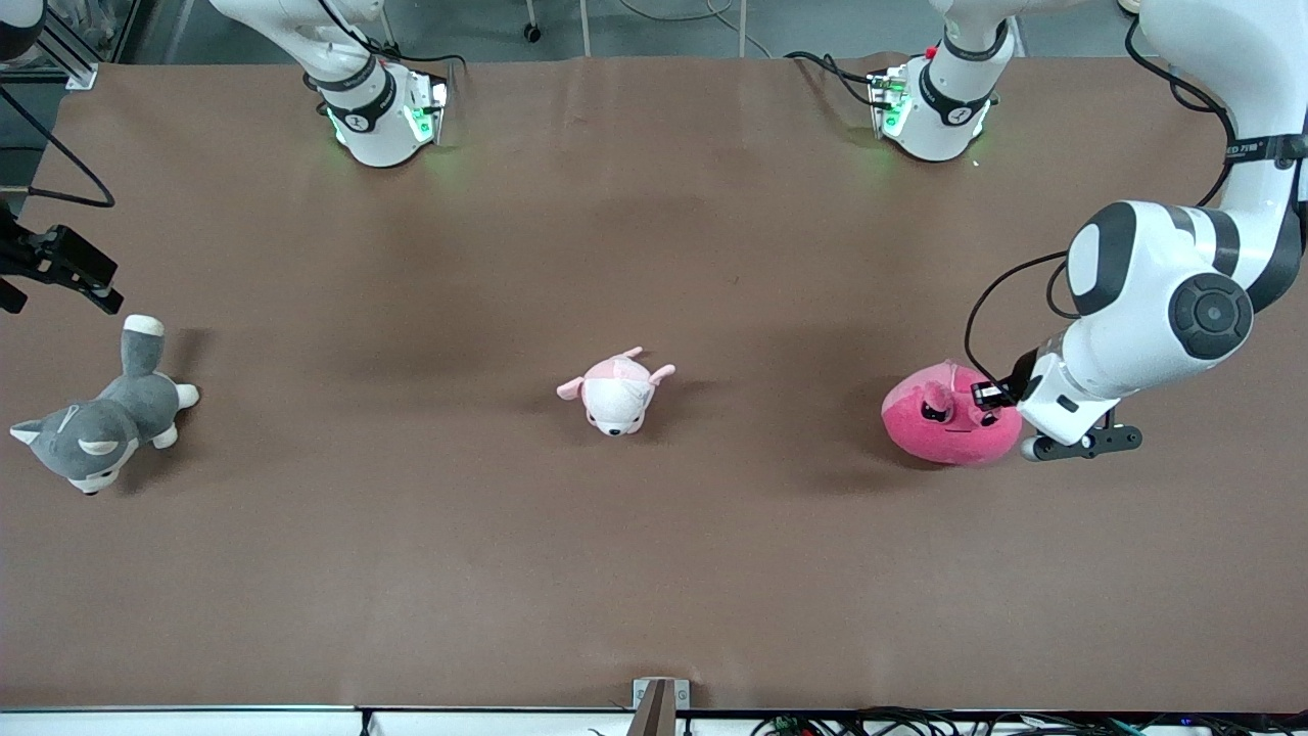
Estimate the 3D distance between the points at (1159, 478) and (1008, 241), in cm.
45.7
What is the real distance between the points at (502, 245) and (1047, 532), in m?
1.02
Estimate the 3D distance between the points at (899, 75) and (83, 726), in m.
1.69
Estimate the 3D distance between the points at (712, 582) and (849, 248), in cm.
62.9
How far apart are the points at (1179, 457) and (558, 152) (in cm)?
117.8
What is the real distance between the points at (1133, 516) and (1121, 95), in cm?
84.2
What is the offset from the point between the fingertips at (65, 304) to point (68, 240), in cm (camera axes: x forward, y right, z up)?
-7.8, 7.1, 4.7
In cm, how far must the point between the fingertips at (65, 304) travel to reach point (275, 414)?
48.9
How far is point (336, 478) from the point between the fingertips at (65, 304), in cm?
49.2
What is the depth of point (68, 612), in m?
1.01
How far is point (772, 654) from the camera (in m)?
0.98
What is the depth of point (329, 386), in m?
1.14
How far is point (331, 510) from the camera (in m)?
1.06
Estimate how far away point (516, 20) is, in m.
2.49
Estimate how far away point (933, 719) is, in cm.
90.1
